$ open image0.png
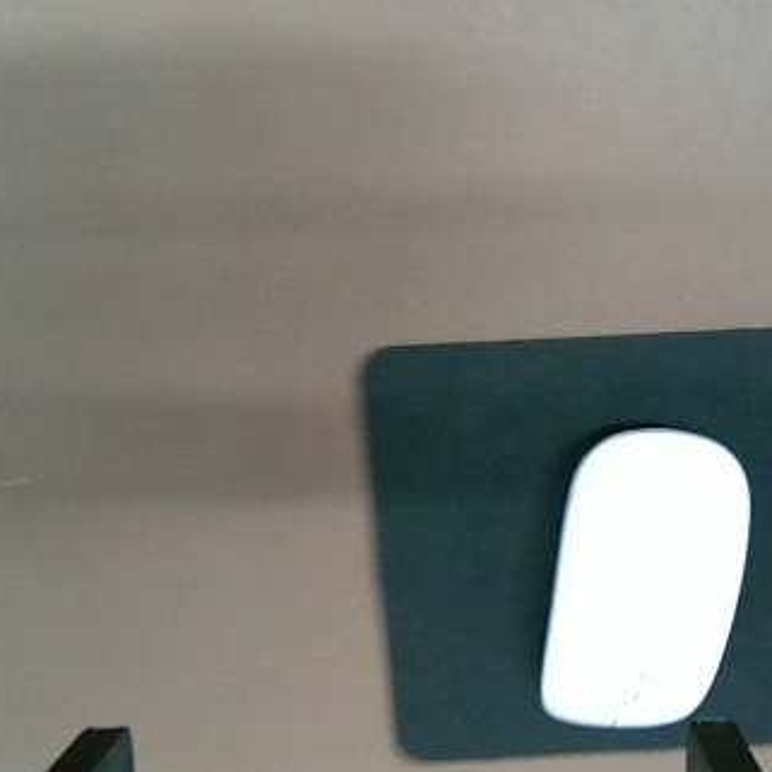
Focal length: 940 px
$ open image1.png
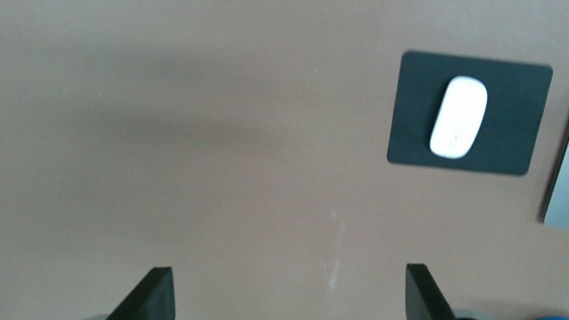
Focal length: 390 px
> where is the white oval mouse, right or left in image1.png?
Right.
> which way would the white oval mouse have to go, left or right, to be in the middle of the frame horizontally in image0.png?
Left.
